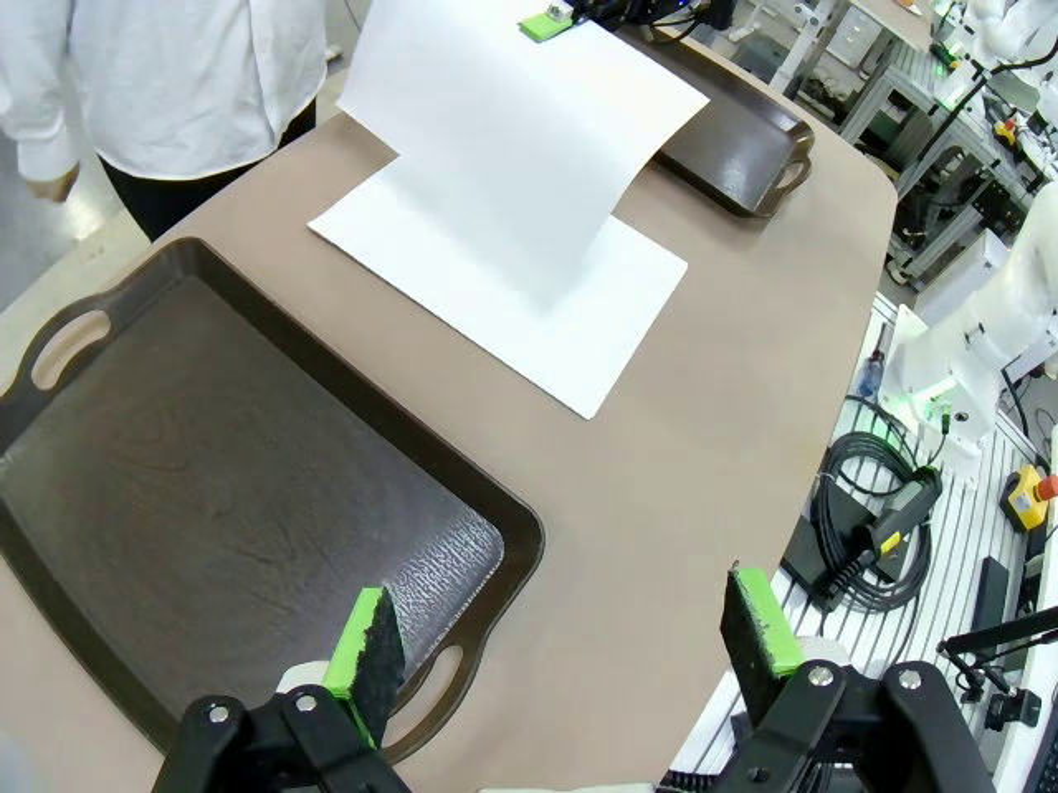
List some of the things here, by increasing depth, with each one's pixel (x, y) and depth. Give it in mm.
dark brown tray: [199, 496], 371 mm
black coiled cable: [853, 579], 595 mm
dark brown tray: [748, 152], 684 mm
blue screwdriver: [867, 387], 762 mm

